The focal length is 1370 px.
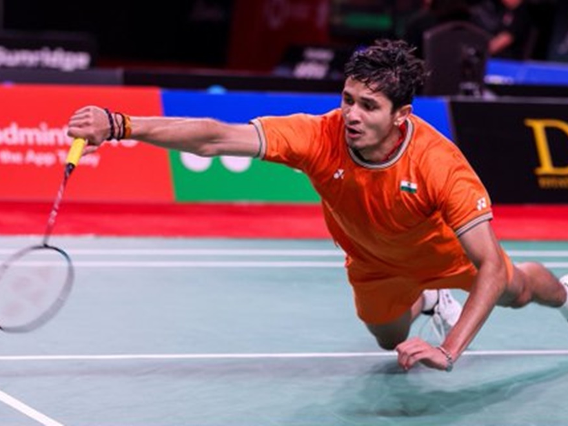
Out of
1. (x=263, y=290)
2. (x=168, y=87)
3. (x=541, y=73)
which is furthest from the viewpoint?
(x=541, y=73)

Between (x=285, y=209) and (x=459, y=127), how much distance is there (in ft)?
5.09

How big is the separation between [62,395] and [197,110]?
5.40 m

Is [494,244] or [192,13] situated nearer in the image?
[494,244]

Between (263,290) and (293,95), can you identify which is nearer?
(263,290)

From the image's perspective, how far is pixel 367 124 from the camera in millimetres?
5053

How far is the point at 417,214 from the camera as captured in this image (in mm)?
5345

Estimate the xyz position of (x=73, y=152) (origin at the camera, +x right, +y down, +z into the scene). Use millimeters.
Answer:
(-690, -198, 4495)

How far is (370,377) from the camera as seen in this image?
6.02 meters

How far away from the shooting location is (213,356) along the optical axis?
6279mm

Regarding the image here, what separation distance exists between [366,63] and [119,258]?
3877 mm

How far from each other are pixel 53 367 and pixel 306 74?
14.4 metres

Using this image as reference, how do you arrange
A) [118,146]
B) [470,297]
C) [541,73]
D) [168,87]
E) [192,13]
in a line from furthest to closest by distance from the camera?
[192,13] → [541,73] → [168,87] → [118,146] → [470,297]

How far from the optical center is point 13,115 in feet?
34.0

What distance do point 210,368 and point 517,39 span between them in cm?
1381

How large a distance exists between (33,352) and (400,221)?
188 cm

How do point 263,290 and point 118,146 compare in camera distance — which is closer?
point 263,290

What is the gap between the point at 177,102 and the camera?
34.9 feet

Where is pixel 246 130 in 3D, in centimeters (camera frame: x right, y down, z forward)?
(-14, -30, 505)

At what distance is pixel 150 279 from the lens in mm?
7980

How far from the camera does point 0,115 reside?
10.4 metres

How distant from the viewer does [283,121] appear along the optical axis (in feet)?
17.1

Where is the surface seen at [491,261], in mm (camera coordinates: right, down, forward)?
(761, 179, 5008)
